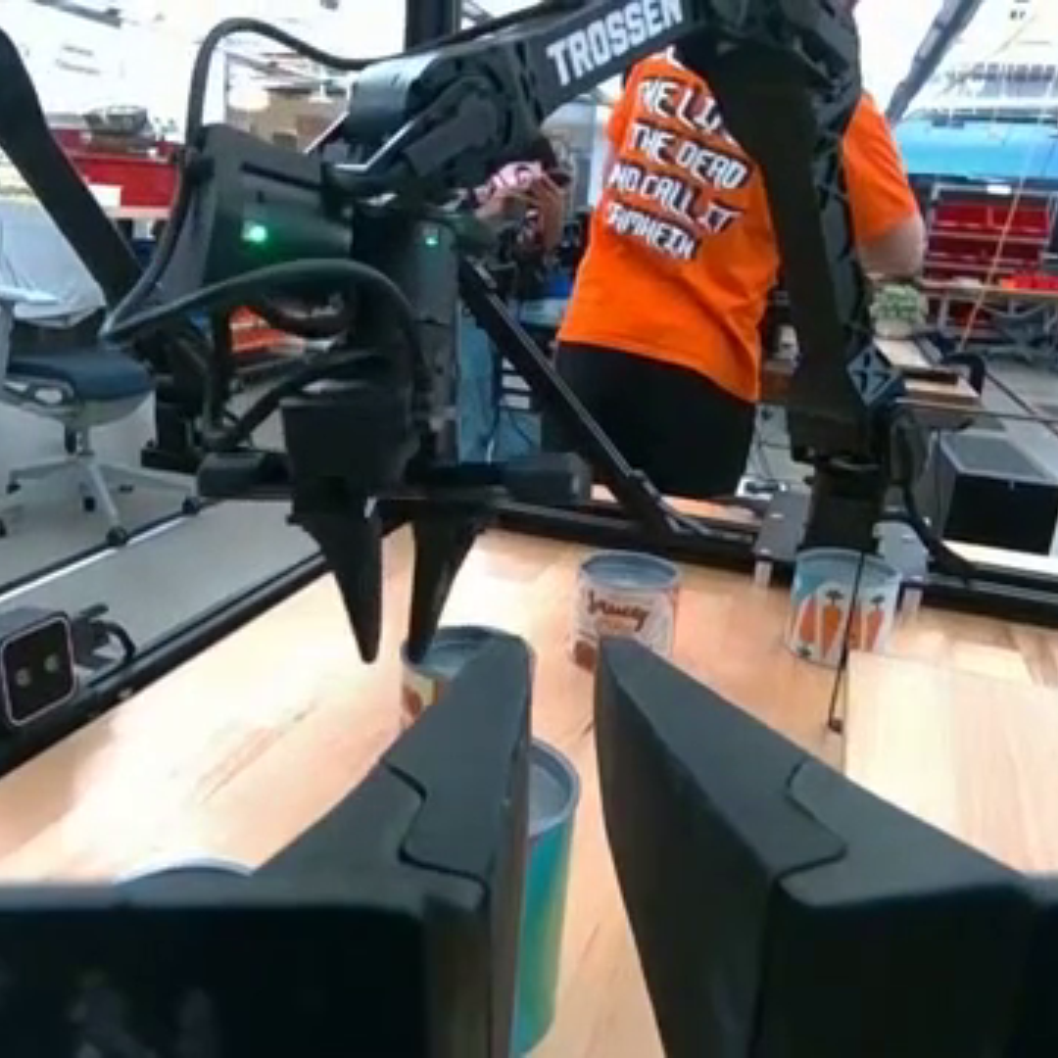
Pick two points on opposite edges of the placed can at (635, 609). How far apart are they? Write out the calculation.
Physical span ≈ 5.8 cm
Edges: (577, 609), (674, 609)
Span in pixels = 674 - 577 = 97 px
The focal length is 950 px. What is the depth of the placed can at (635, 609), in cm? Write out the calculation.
Distance from the camera = focal length · physical span / span in pixels = 950 · 5.8 / 97 = 56.8 cm
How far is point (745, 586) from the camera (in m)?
0.71
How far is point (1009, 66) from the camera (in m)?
4.13
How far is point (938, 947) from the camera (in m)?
0.04
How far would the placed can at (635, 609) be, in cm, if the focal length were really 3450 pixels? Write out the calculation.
Distance from the camera = focal length · physical span / span in pixels = 3450 · 5.8 / 97 = 206.3 cm
